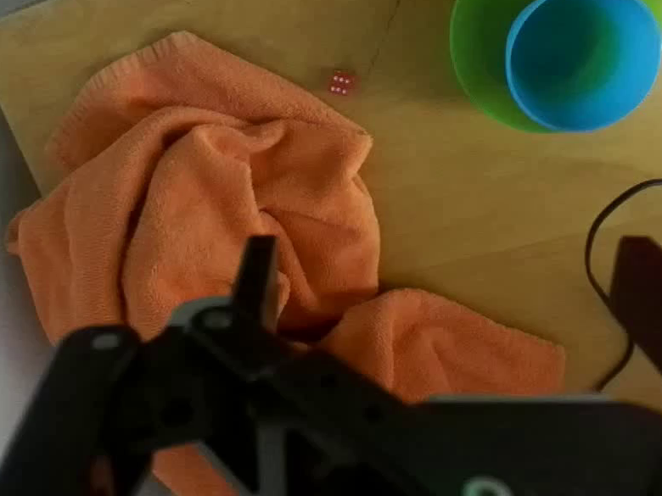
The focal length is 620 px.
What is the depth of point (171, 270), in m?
0.409
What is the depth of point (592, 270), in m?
0.444
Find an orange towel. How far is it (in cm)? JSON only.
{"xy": [209, 158], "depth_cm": 40.6}
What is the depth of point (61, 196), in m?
0.444
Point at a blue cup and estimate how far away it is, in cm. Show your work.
Position in the image: (582, 43)
Endpoints: (506, 57), (660, 57)
Span in the image = 660 - 506 = 154 px
Physical span: about 9.0 cm
Depth = focal length * physical span / span in the image = 620 * 9.0 / 154 = 36.2 cm
